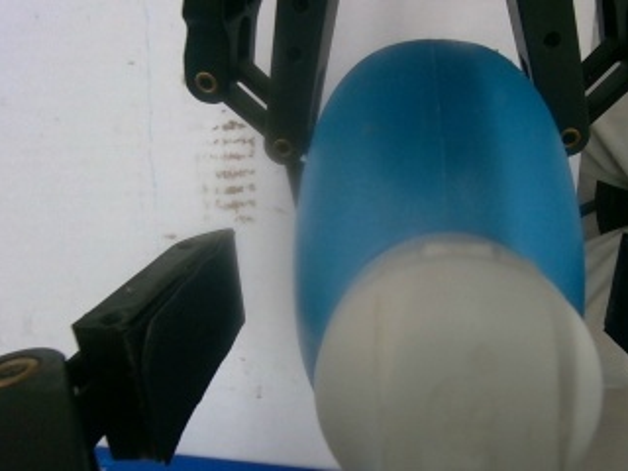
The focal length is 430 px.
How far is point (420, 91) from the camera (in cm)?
6.5
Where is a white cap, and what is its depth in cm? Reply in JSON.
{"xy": [460, 383], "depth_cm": 3.5}
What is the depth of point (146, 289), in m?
0.080
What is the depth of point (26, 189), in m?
0.317
